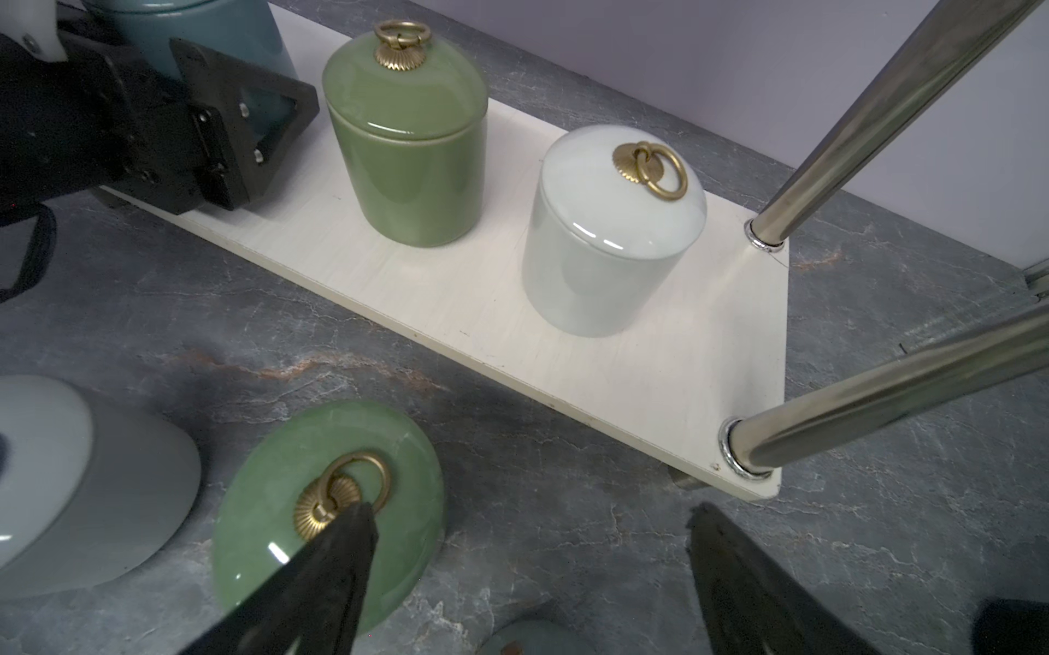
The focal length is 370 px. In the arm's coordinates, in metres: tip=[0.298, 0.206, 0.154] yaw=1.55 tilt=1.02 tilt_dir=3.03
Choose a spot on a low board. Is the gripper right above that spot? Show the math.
Low board: pixel (511, 317)
Going straight down, the gripper lands at: (495, 545)
Gap right in the image ≈ 0.000 m
Gap up in the image ≈ 0.104 m
Image right, in the arm's axes = (cos(yaw), sin(yaw)) = (cos(1.55), sin(1.55)) = (0.021, 1.000)
Image up, in the arm's axes = (-sin(yaw), cos(yaw)) = (-1.000, 0.021)
Move = gap right × image right + gap up × image up = 0.000 × (0.021, 1.000) + 0.104 × (-1.000, 0.021) = (-0.104, 0.002) m
New position = tip + move = (0.298, 0.206) + (-0.104, 0.002) = (0.194, 0.208) m
Length of the move = √((-0.104)² + 0.002²) = 0.104 m
Lined up (within 0.02 m)? 0.104 ≥ 0.02, so no
